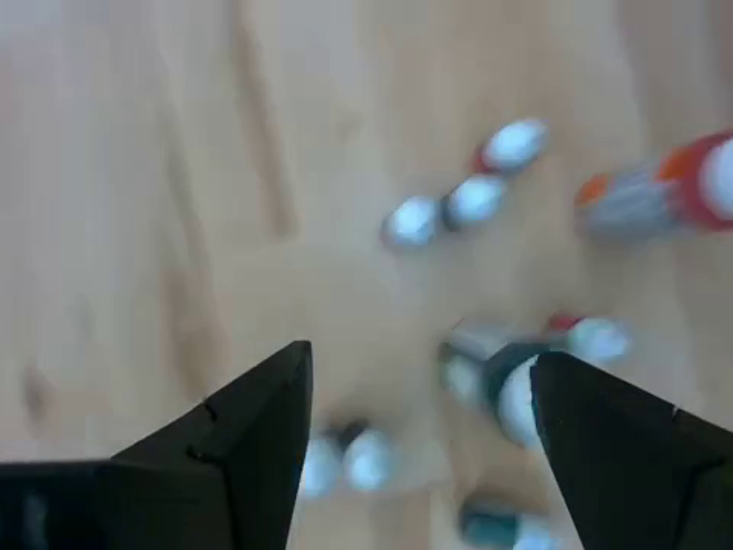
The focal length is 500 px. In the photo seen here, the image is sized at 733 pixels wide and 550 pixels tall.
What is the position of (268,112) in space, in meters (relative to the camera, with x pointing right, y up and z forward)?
(-0.045, 0.074, 0.228)

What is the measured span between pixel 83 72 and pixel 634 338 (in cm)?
28.6

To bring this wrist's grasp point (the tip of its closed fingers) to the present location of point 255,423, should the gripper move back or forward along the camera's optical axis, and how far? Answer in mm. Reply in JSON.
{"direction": "back", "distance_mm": 41}

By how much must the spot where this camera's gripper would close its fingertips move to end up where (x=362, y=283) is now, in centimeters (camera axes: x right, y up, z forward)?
(-1.5, 1.6, 12.2)

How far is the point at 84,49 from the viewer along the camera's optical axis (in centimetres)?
22.2

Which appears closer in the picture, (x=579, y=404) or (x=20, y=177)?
(x=579, y=404)

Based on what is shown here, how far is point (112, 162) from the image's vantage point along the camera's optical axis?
22.2 cm

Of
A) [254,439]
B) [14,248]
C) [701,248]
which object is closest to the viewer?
[254,439]

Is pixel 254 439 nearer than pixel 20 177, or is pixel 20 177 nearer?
pixel 254 439

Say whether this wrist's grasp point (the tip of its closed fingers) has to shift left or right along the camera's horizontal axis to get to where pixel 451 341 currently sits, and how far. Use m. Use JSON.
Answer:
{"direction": "right", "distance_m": 0.025}

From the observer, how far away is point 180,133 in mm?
225

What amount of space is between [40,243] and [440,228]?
0.178 metres

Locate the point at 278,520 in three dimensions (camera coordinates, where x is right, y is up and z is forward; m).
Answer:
(-0.014, -0.040, 0.081)

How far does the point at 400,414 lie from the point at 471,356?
0.061 meters

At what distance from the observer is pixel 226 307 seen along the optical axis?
0.740 ft

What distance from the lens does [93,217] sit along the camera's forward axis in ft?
0.726

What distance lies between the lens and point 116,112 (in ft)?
0.730

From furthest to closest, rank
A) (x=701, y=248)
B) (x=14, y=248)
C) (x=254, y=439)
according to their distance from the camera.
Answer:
1. (x=701, y=248)
2. (x=14, y=248)
3. (x=254, y=439)

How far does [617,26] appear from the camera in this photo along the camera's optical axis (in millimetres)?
242

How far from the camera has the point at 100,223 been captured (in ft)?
0.727

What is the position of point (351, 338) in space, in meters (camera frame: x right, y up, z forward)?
(-0.007, -0.029, 0.230)

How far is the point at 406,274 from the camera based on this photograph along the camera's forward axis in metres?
0.232

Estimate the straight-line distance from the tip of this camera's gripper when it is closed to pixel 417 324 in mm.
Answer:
124

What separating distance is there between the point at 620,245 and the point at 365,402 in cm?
14.7

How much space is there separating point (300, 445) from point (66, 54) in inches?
8.57

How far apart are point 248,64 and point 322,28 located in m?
0.039

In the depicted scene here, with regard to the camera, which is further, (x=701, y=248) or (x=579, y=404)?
(x=701, y=248)
